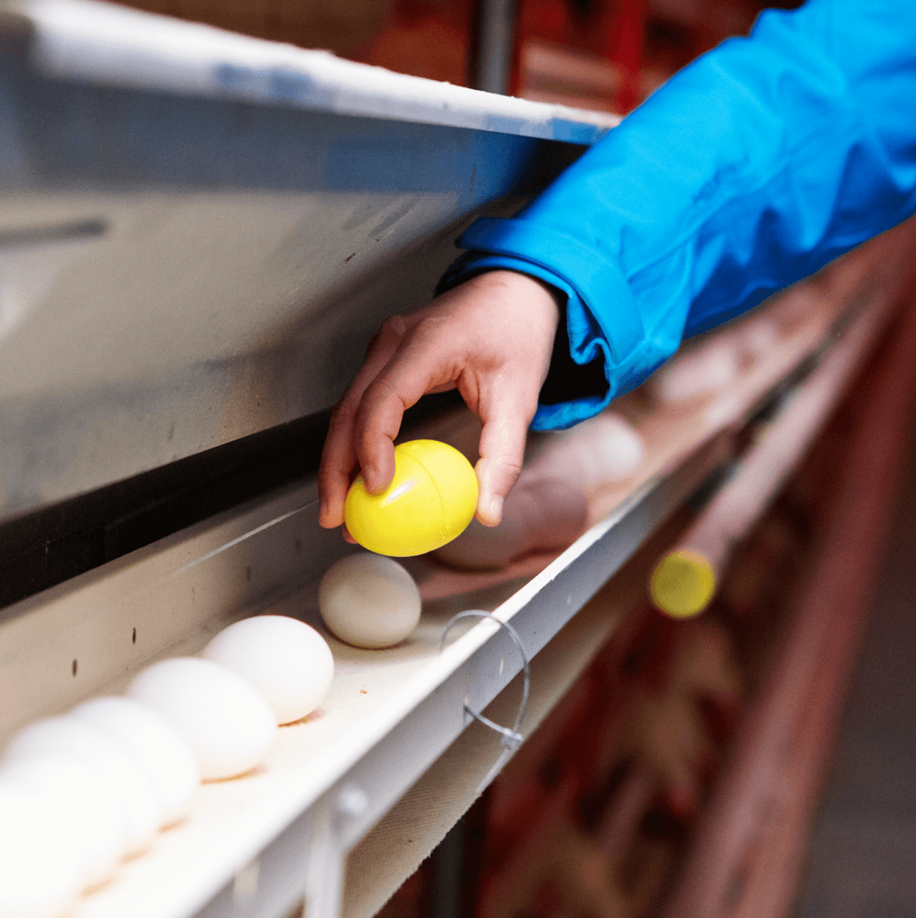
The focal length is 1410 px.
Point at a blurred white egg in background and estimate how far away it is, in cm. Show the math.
Location: (149, 748)
Opposite edges: (101, 697), (193, 796)
Size in pixels = √((193 − 101)² + (796 − 697)²) = 135 px
True size ≈ 4.9 cm
Distance from the camera = focal length × true size ÷ size in pixels = 1410 × 4.9 ÷ 135 = 51.2 cm
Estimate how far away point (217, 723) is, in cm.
53.8
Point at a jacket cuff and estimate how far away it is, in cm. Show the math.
Location: (579, 311)
Opposite edges: (489, 217), (632, 386)
Size in pixels = √((632 − 489)² + (386 − 217)²) = 221 px
True size ≈ 10.7 cm
Distance from the camera = focal length × true size ÷ size in pixels = 1410 × 10.7 ÷ 221 = 68.3 cm
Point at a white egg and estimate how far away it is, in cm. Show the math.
Location: (210, 712)
Opposite edges: (150, 666), (263, 756)
Size in pixels = √((263 − 150)² + (756 − 666)²) = 144 px
True size ≈ 5.6 cm
Distance from the camera = focal length × true size ÷ size in pixels = 1410 × 5.6 ÷ 144 = 54.8 cm
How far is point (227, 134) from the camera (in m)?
0.48
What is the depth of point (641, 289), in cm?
72.5
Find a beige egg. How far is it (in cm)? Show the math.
Location: (369, 600)
Opposite edges: (321, 581), (418, 620)
Size in pixels = √((418 − 321)² + (620 − 581)²) = 105 px
True size ≈ 4.8 cm
Distance from the camera = focal length × true size ÷ size in pixels = 1410 × 4.8 ÷ 105 = 64.5 cm
